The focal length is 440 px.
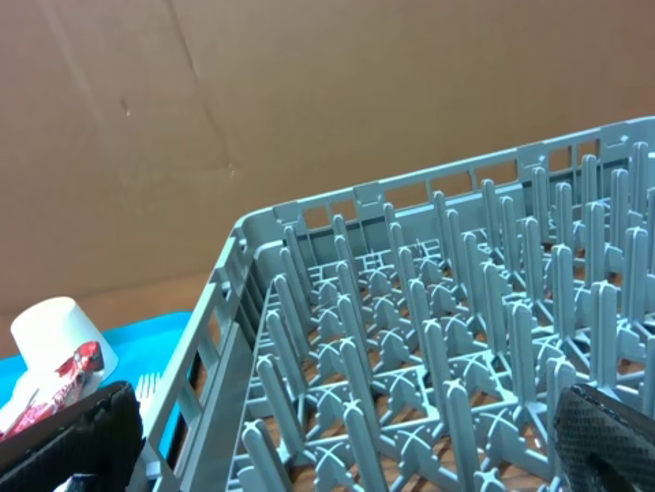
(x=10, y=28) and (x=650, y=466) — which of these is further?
(x=10, y=28)

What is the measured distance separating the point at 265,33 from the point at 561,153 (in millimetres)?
366

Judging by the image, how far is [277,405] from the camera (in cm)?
28.6

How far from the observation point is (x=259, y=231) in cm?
51.6

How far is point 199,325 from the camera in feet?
1.05

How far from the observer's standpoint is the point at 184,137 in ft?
1.91

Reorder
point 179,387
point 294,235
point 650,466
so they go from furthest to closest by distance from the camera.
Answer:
point 294,235 > point 179,387 > point 650,466

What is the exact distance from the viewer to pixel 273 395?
0.28 meters

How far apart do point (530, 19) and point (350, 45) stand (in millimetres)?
217

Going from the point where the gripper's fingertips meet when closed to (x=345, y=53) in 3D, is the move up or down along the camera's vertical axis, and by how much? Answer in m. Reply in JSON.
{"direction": "up", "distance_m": 0.267}

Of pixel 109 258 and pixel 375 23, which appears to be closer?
pixel 375 23

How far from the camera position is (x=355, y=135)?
1.888ft

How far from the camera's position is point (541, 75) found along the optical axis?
1.765ft

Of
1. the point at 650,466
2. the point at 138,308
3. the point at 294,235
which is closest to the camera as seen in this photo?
the point at 650,466

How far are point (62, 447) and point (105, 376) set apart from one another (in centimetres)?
44.0

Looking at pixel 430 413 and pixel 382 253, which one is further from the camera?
pixel 382 253

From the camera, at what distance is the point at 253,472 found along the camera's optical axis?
0.27 meters

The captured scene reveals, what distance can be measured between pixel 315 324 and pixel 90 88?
0.41m

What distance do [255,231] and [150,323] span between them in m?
0.16

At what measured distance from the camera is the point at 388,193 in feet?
1.79

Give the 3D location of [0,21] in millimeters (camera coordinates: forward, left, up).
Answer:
(534, 383, 264)

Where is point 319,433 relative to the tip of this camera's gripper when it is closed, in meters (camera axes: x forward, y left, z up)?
(0.231, 0.009, -0.103)

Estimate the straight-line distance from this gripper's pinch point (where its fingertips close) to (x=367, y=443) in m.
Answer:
0.16

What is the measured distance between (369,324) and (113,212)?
414 millimetres

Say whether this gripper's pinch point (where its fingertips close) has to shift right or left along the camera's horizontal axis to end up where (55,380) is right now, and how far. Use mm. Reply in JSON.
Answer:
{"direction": "left", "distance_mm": 249}

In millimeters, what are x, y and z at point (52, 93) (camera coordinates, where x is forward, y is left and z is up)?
(566, 344, 191)

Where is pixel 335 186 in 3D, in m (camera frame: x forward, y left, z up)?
(0.606, -0.011, 0.081)
